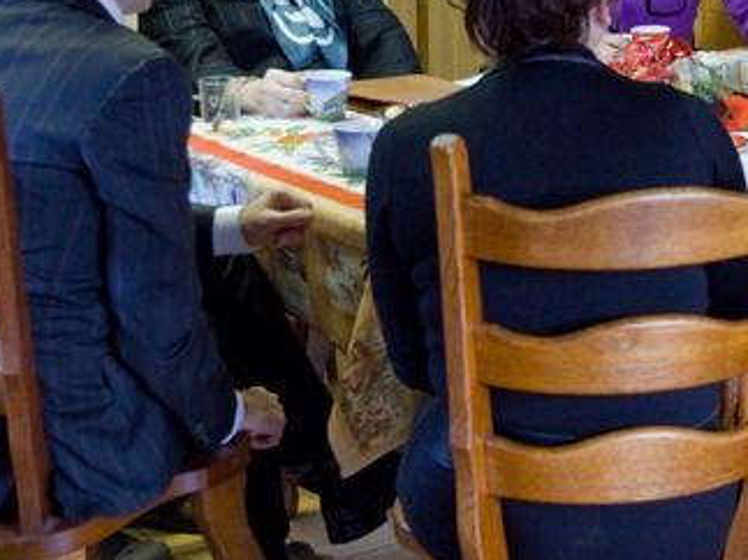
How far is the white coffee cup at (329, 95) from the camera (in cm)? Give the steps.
Edge pixels: (326, 69), (326, 121)
True size ≈ 8.3 cm
Size in the image = 121 - 69 = 52 px
Focal length ≈ 1980 px
Depth = focal length * true size / size in the image = 1980 * 8.3 / 52 = 316.0 cm
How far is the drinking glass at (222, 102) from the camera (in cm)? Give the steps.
Edge pixels: (215, 75), (215, 128)
True size ≈ 8.6 cm
Size in the image = 128 - 75 = 53 px
Depth = focal length * true size / size in the image = 1980 * 8.6 / 53 = 321.3 cm
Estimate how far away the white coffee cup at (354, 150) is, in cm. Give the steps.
Edge pixels: (356, 116), (356, 177)
True size ≈ 8.8 cm
Size in the image = 177 - 116 = 61 px
Depth = focal length * true size / size in the image = 1980 * 8.8 / 61 = 285.6 cm
